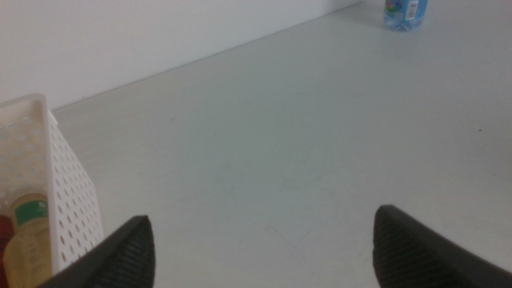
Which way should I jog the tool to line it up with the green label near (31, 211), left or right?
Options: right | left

left

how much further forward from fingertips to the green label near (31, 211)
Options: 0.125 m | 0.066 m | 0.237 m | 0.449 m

0.237 m

